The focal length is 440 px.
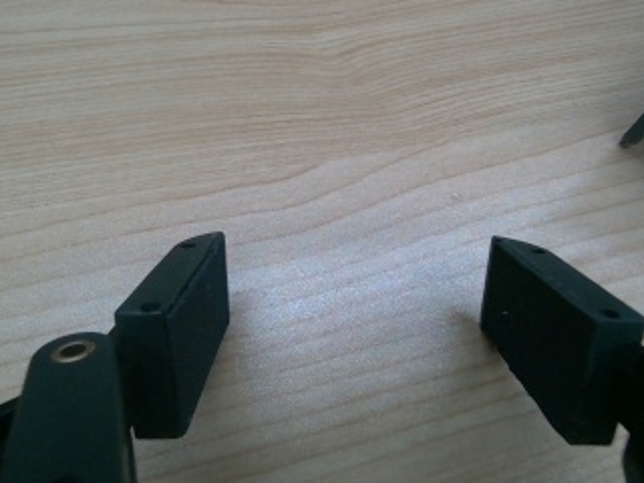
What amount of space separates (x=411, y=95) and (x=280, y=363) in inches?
3.90

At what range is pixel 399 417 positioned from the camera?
9.9 centimetres

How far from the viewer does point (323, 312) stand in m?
0.110

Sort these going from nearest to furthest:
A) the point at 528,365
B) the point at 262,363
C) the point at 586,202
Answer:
the point at 528,365, the point at 262,363, the point at 586,202

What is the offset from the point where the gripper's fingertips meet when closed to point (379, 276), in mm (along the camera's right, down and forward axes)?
(8, 2, 2)

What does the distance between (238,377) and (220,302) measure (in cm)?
2.4

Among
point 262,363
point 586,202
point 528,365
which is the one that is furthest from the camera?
point 586,202

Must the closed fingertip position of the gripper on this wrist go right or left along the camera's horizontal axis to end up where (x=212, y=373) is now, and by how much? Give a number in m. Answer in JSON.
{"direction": "left", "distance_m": 0.034}

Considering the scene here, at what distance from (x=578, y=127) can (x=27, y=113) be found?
181mm

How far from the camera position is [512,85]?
15.2 cm

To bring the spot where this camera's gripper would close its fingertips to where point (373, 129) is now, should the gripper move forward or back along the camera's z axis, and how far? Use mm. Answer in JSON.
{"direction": "forward", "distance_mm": 27}

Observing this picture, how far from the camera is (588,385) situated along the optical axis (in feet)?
0.217

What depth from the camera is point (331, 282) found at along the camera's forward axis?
11.5 cm

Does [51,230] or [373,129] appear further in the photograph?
[373,129]

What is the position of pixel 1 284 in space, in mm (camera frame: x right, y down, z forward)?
(-84, 11, 111)

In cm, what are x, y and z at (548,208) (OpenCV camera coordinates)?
(6.6, -1.0, 12.8)

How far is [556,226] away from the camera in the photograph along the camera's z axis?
4.92 inches

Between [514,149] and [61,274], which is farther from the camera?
[514,149]

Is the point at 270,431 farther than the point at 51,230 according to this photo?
No

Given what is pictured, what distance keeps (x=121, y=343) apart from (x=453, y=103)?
12.7 centimetres

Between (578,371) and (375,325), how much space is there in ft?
0.162

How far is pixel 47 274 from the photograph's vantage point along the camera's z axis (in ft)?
0.372

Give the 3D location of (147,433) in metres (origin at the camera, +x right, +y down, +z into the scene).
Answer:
(-0.028, 0.031, 0.070)

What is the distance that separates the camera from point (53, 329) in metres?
0.106

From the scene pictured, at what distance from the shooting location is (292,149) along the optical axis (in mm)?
136

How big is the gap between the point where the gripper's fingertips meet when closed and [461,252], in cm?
3.2

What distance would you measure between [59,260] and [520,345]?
0.113 metres
